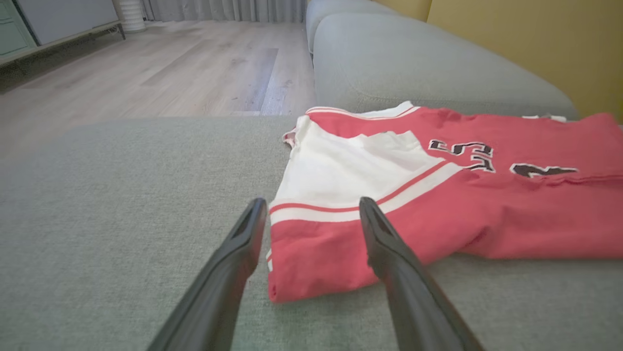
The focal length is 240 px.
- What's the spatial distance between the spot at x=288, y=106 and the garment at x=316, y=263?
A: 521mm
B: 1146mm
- B
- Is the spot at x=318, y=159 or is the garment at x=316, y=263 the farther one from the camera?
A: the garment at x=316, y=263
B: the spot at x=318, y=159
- B
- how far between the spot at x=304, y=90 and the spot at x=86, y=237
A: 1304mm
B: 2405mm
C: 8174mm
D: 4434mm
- A
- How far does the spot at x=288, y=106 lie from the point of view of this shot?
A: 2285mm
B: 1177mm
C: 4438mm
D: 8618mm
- B
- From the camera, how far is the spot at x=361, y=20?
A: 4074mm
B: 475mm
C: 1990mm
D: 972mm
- D
